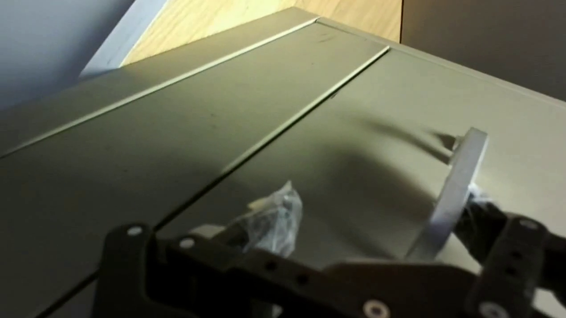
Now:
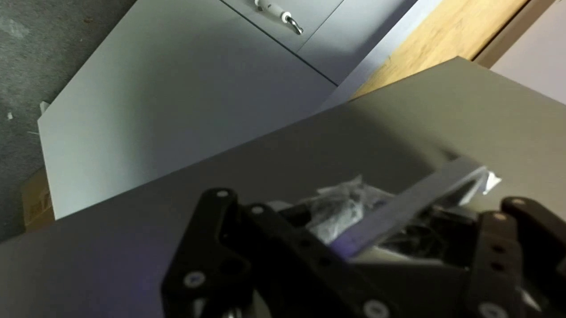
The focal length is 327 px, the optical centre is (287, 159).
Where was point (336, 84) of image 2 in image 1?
out of view
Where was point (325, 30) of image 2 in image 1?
out of view
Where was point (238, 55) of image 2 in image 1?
out of view
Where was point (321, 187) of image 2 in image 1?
moved
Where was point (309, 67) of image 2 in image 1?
out of view
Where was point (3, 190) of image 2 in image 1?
out of view
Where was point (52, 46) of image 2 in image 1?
out of view
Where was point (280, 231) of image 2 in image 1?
on the gripper
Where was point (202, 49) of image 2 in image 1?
out of view
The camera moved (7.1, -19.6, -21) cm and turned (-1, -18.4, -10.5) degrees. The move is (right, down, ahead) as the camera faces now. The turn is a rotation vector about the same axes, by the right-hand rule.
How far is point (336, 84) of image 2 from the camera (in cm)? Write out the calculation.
Same point in image 1: out of view, so can't triangulate
Depth by eye ~ 48.5 cm
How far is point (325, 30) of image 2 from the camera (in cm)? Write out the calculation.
Same point in image 1: out of view, so can't triangulate
Depth by eye ~ 52.9 cm
